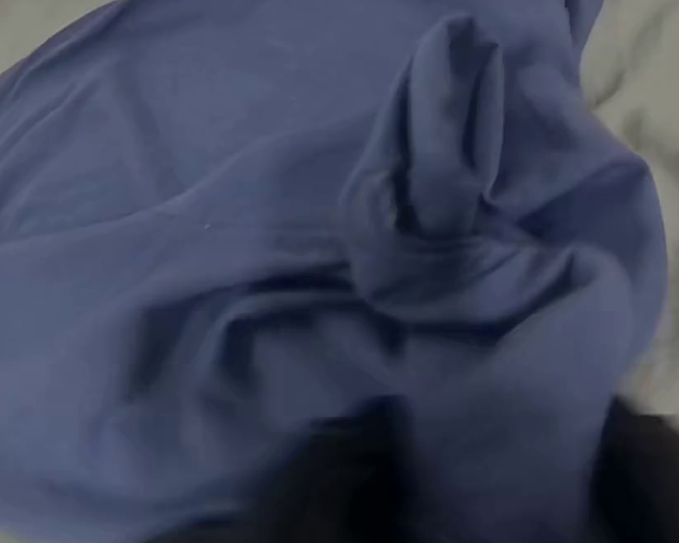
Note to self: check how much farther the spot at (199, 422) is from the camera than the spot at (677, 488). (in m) 0.078 m.
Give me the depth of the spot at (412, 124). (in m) 0.120 m.
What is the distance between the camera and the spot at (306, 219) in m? 0.146 m.
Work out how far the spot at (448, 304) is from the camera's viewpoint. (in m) 0.108 m.
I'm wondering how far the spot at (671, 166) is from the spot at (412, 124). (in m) 0.084 m.
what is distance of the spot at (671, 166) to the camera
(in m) 0.117 m.
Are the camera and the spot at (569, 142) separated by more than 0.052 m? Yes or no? Yes.
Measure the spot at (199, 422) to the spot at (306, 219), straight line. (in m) 0.070 m.
